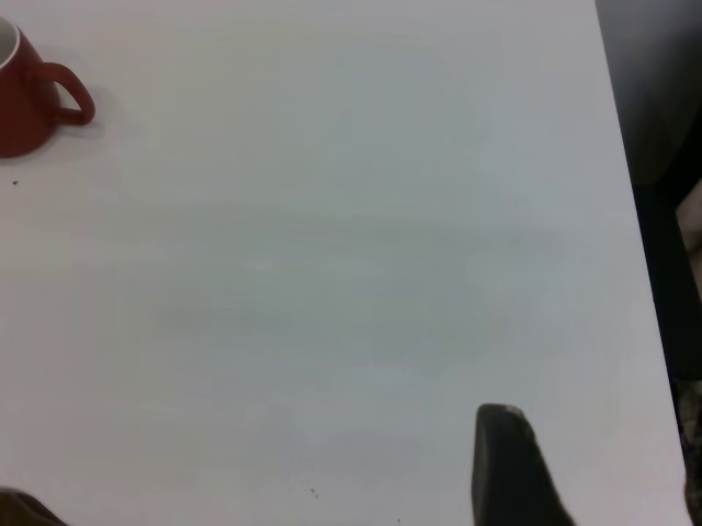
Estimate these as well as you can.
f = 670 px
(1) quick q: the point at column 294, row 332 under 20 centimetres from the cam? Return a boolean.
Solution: False
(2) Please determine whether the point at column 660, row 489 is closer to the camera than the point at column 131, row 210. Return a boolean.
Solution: True
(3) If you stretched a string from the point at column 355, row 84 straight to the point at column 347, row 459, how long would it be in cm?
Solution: Around 33.9 centimetres, point to point.
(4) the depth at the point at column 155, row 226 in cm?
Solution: Depth: 53.5 centimetres.
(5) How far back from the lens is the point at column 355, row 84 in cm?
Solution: Roughly 61.3 centimetres.
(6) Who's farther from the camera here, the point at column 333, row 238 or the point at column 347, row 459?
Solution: It would be the point at column 333, row 238.
